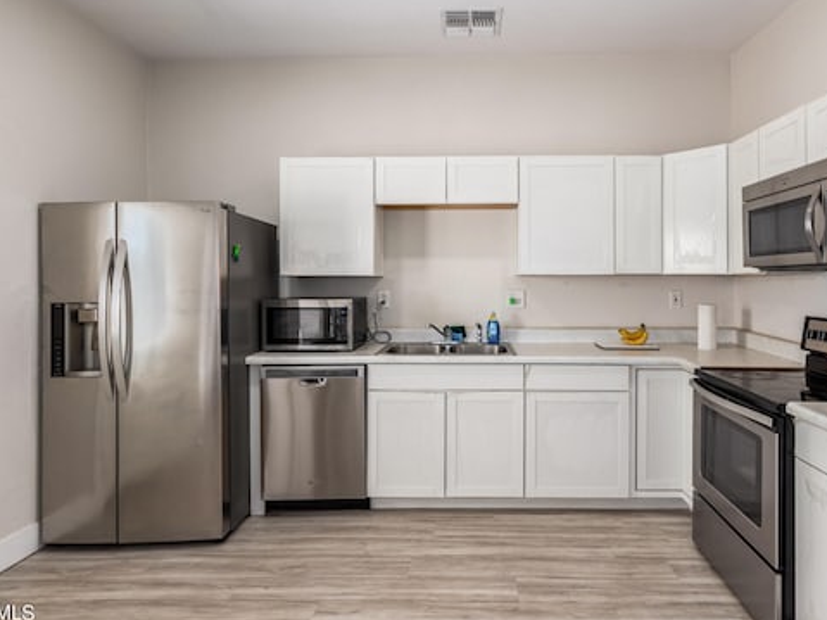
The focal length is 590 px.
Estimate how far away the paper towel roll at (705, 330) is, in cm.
357.4
